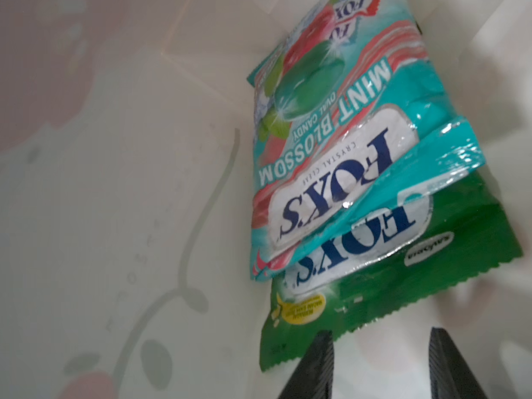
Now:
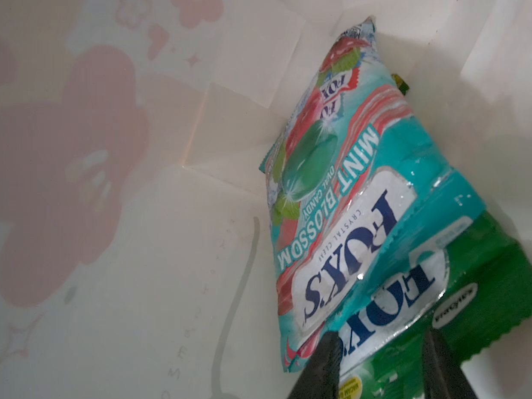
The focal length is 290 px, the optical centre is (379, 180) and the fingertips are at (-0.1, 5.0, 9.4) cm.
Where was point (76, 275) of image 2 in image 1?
[41, 135]
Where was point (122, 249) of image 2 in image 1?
[89, 119]
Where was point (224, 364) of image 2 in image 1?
[192, 261]
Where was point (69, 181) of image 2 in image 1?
[41, 21]
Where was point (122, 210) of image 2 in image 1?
[90, 78]
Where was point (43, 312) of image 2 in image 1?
[4, 163]
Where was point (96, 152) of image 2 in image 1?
out of view
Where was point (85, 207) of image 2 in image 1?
[58, 60]
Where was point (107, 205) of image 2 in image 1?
[80, 67]
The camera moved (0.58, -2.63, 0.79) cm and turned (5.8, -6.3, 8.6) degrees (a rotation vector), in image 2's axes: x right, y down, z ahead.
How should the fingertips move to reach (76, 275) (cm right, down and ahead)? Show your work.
In image 1: (41, 135)
Lens distortion: small, but non-square pixels can throw off triangulation
Estimated depth ~ 13.1 cm
Right of the camera ~ -13.7 cm
Down from the camera ~ 3.9 cm
Offset = (right, down, depth) - fingertips = (-13.7, 3.9, 13.1) - (-0.1, 5.0, 9.4) = (-13.6, -1.1, 3.7) cm
Between the fingers? no
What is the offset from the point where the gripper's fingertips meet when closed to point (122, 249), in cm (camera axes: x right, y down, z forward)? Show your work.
In image 1: (89, 119)
Lens distortion: small, but non-square pixels can throw off triangulation
Estimated depth ~ 15.1 cm
Right of the camera ~ -13.4 cm
Down from the camera ~ 3.3 cm
Offset = (right, down, depth) - fingertips = (-13.4, 3.3, 15.1) - (-0.1, 5.0, 9.4) = (-13.3, -1.7, 5.7) cm
Between the fingers? no
